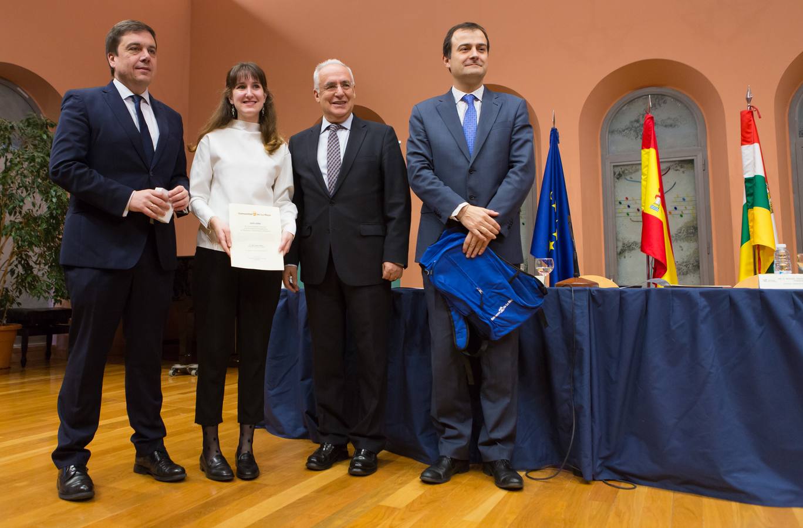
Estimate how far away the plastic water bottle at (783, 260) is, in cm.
214.3
